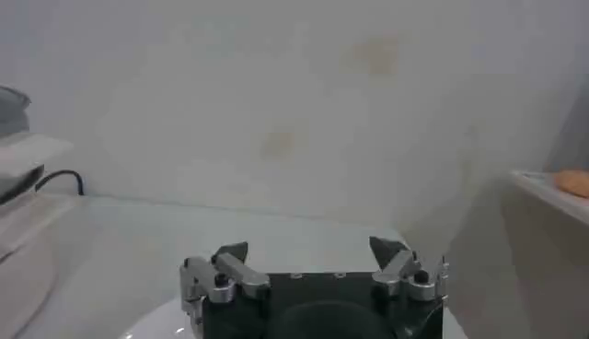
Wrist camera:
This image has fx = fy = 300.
Check which of the spot at 25,188 and the spot at 334,173 is farther from the camera. Answer in a sentence.
Answer:
The spot at 334,173, it's more distant.
How much farther from the camera is the spot at 376,163 than the spot at 405,30? Tell me briefly.
Answer:
About 8.6 centimeters.
depth of the spot at 222,211
Tell me briefly.
Answer:
58.7 centimeters or so.
What depth would a depth sensor at the camera report for the spot at 467,152? Answer in a sentence.
Answer:
The camera is 58.4 centimeters from the spot at 467,152.
how far away is the spot at 476,186 from the camera in this shot
Answer in a sentence.
Answer:
It's roughly 61.1 centimeters from the lens.
